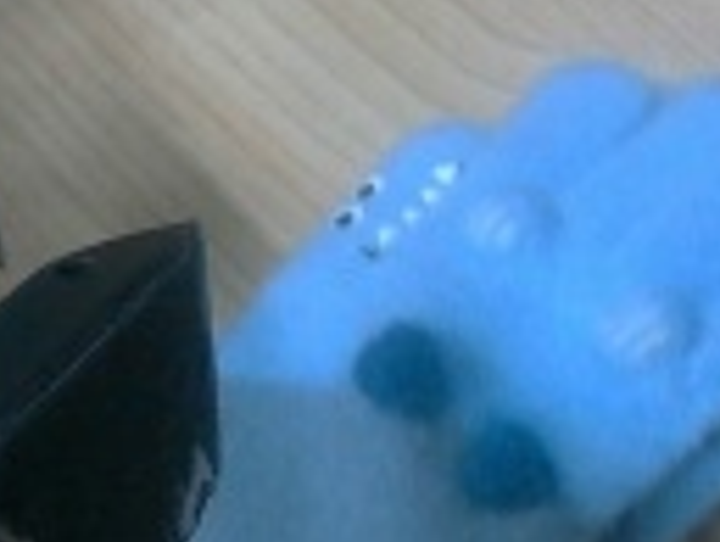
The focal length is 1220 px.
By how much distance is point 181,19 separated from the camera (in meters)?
0.260

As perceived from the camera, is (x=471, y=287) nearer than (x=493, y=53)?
Yes

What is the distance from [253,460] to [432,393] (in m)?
0.025

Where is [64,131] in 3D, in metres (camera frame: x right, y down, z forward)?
(-0.058, -0.028, 0.255)

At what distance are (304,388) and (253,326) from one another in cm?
1.9

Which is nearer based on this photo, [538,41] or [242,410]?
[242,410]

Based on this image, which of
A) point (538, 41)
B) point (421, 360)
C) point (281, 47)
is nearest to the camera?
point (421, 360)

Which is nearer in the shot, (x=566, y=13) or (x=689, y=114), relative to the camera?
(x=689, y=114)

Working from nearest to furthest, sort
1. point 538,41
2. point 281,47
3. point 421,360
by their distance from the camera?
point 421,360 < point 538,41 < point 281,47

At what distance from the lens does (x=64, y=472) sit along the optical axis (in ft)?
0.255

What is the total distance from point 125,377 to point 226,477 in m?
0.079

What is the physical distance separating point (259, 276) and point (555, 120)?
60 mm

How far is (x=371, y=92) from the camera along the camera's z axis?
0.230 m

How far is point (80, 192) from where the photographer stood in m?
0.244

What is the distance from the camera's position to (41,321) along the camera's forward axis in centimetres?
8.5

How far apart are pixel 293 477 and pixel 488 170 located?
60 mm

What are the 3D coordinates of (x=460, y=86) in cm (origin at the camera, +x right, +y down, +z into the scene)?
(1.9, -3.4, 22.2)

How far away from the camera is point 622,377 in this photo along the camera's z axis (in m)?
0.155

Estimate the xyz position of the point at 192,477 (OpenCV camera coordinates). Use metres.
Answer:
(-0.012, 0.016, 0.097)

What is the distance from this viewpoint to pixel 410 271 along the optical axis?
17.8 centimetres

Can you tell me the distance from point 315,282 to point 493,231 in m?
0.028

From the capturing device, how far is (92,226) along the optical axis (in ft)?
0.782

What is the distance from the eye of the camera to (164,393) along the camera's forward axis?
9.2 centimetres
